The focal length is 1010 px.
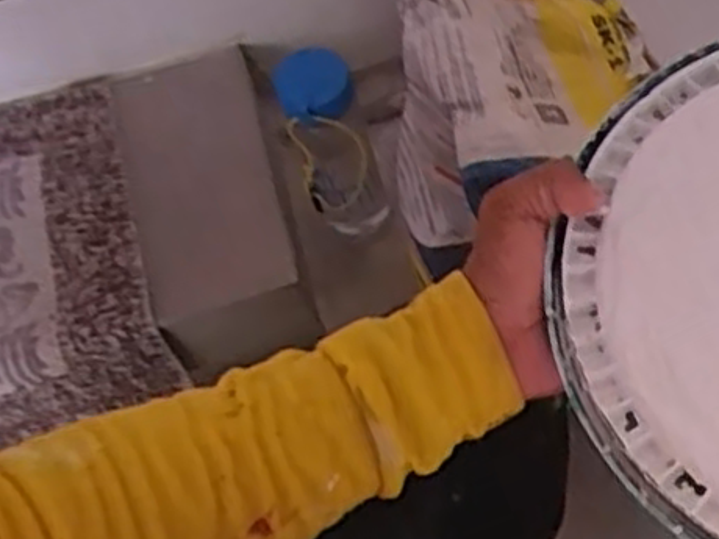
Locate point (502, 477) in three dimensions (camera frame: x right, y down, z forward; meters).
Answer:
(0.073, 0.104, 0.507)

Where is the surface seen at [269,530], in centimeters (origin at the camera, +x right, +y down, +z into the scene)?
(-3.6, 11.2, 45.2)

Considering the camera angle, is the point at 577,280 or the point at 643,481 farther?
the point at 577,280

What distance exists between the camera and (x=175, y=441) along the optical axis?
445 millimetres

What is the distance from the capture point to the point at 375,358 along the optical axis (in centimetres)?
46.6

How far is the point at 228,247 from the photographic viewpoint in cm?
95.6

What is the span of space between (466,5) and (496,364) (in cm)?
38.4

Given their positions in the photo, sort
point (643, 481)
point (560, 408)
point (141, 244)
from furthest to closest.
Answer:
point (141, 244)
point (560, 408)
point (643, 481)

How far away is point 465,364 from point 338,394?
2.31 inches

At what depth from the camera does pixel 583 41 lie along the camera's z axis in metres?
0.785

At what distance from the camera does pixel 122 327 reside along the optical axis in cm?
94.6

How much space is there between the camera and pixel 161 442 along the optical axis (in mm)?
445

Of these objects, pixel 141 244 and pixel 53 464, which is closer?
pixel 53 464

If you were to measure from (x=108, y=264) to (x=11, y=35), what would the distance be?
0.867ft

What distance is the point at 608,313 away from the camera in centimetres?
46.2

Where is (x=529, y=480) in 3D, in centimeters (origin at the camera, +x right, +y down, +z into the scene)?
(8.8, 10.8, 51.5)

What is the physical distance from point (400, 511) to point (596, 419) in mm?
107

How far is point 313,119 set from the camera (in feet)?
3.031

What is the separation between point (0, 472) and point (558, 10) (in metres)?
0.558

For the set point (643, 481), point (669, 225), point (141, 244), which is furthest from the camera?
point (141, 244)

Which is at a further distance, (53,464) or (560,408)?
(560,408)

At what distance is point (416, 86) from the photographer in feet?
2.484

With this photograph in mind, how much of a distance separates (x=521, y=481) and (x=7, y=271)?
63.7cm
